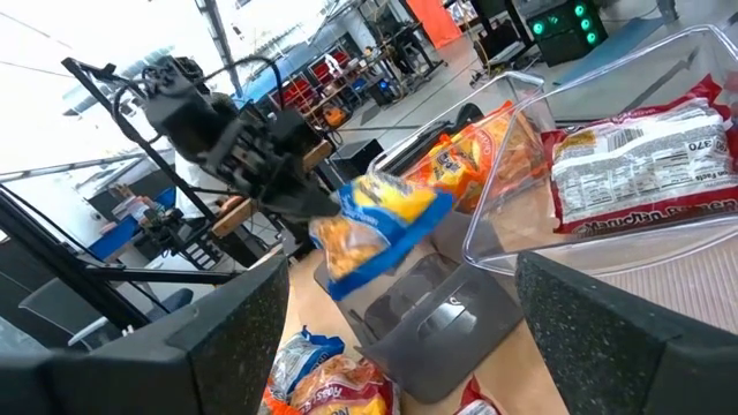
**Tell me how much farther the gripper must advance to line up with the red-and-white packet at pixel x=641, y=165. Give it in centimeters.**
17.3

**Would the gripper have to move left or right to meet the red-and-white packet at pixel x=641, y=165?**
right

